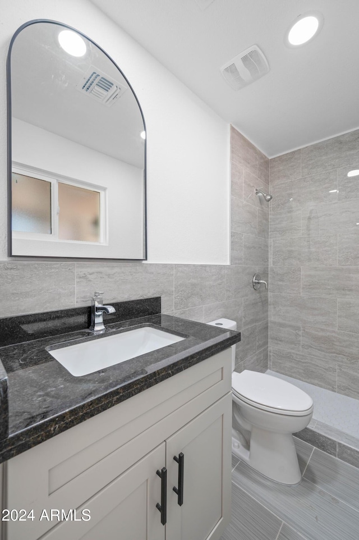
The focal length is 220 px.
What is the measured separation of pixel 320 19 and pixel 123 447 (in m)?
1.99

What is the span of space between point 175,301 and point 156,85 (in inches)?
51.9

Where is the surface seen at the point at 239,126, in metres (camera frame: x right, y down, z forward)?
(0.53, -1.27, 1.98)

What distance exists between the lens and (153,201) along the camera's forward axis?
133 cm

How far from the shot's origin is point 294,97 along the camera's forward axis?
1.64 m

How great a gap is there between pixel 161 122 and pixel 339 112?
4.91ft

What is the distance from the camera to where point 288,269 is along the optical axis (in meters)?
2.37

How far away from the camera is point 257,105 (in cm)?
171

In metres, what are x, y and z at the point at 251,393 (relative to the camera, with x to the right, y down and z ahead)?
(0.44, 0.75, 1.36)

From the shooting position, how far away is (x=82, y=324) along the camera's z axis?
3.29ft

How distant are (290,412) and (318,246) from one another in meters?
1.59

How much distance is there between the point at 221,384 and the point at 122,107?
142cm

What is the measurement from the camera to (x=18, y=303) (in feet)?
2.74

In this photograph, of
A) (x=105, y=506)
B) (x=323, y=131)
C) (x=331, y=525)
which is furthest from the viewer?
(x=323, y=131)

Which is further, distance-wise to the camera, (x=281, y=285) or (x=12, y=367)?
(x=281, y=285)

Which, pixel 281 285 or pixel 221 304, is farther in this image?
pixel 281 285

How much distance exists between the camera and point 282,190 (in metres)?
2.40

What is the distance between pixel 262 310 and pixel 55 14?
252 cm

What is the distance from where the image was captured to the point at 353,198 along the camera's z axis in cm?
199

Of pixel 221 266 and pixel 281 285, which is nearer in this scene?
pixel 221 266

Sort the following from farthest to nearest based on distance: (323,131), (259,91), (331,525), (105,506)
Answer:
(323,131), (259,91), (331,525), (105,506)

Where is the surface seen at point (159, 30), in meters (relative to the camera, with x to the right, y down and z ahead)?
(-0.11, -1.27, 1.18)

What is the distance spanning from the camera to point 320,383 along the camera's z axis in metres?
2.14
